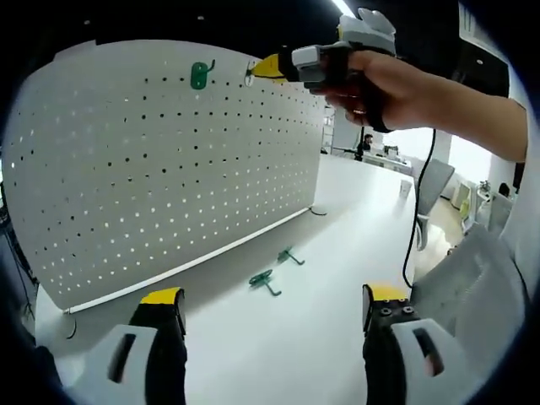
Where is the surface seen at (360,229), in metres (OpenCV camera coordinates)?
(0.245, 0.065, 0.449)

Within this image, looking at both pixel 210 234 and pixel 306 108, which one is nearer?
pixel 210 234

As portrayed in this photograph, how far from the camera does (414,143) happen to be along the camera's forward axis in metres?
3.658

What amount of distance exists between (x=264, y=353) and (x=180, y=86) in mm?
362

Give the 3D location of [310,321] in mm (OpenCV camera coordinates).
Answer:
(55, 163, 212)

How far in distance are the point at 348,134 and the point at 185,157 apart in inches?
211.62

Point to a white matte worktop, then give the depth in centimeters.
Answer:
[337, 295], 25.3 centimeters

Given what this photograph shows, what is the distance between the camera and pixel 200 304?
0.224 m

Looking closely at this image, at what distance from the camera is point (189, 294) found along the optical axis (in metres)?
0.236

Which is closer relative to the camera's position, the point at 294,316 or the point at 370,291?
the point at 370,291

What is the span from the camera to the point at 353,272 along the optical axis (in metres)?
0.303

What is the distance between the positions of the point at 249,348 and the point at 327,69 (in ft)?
1.116

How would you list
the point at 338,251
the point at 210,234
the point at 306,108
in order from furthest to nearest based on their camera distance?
the point at 306,108
the point at 338,251
the point at 210,234

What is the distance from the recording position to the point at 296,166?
0.433 m

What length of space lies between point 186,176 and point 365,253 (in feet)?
1.272

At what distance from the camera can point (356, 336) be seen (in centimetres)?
17.9

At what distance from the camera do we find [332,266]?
32.1 cm

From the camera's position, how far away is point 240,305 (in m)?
0.233
